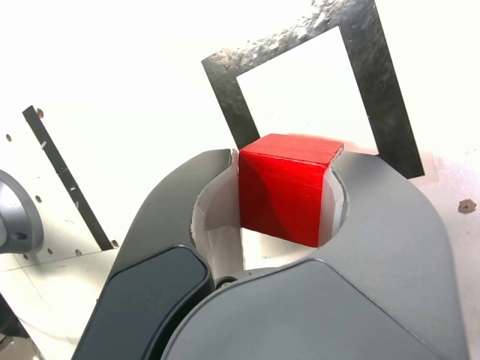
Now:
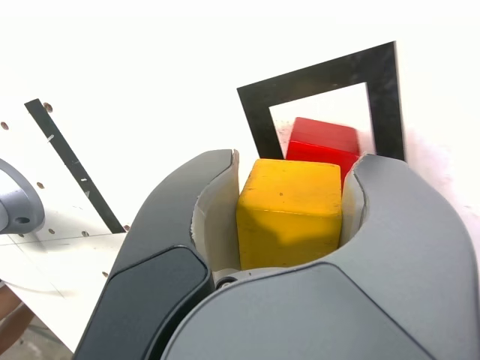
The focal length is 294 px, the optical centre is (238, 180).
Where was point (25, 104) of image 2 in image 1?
[23, 112]
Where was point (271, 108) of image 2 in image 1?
[238, 78]
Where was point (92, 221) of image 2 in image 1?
[83, 237]
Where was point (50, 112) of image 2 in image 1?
[42, 118]
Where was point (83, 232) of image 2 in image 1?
[76, 251]
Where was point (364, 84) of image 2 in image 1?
[339, 29]
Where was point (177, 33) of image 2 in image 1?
[140, 11]
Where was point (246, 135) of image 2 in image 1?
[217, 115]
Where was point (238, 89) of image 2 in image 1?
[203, 62]
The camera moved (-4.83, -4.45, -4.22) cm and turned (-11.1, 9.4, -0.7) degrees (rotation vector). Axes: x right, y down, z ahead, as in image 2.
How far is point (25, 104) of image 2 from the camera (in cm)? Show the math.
In image 1: (23, 112)
Lens distortion: small
Without the rotation = (23, 112) rotated by (11.1, -9.4, 0.7) degrees = (-82, 28)
Disparity in x = -82 - 25 = -107 px
Pixels from centre = -82 - 238 = -320 px
Depth = (focal length * move right - pixels from centre * move ahead) / disparity = (294 * (-4.83) - (-320) * (-4.22)) / (-107) = (-1420.02 - 1350.4) / (-107) = -2770.42 / (-107) = 25.9 cm
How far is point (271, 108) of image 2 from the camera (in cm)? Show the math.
In image 1: (238, 78)
Lens distortion: small
Without the rotation = (238, 78) rotated by (11.1, -9.4, 0.7) degrees = (189, 6)
Disparity in y = 6 - 108 = -102 px
Pixels from centre = 6 - 180 = -174 px
Depth = (focal length * move down - pixels from centre * move ahead) / disparity = (294 * (-4.45) - (-174) * (-4.22)) / (-102) = (-1308.3 - 734.28) / (-102) = -2042.58 / (-102) = 20.0 cm
